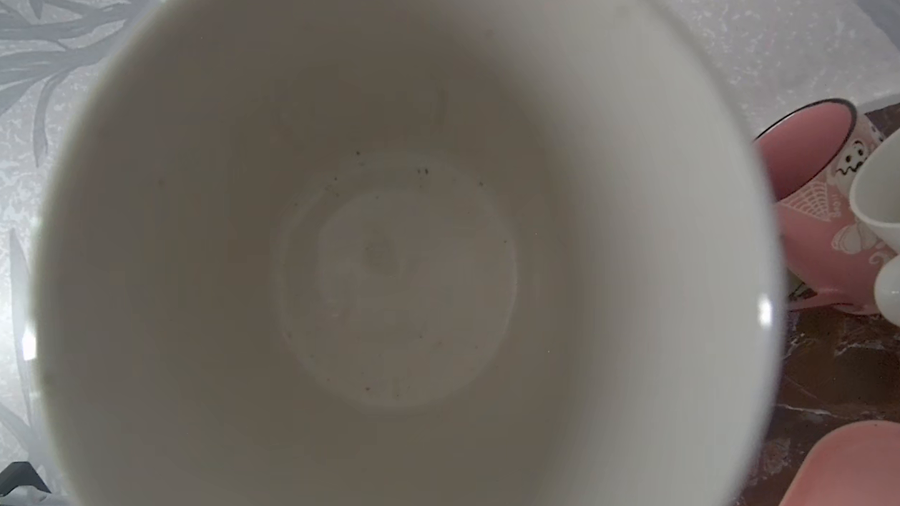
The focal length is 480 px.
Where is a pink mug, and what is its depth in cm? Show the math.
Position in the image: (817, 221)
Opposite edges: (811, 104), (854, 313)
Apparent size = √((854 − 811)² + (313 − 104)²) = 213 px
Physical size ≈ 13.7 cm
Depth = focal length × physical size ÷ apparent size = 480 × 13.7 ÷ 213 = 30.9 cm
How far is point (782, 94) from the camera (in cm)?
53.6
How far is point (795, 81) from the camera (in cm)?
51.6
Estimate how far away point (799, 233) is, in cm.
30.8
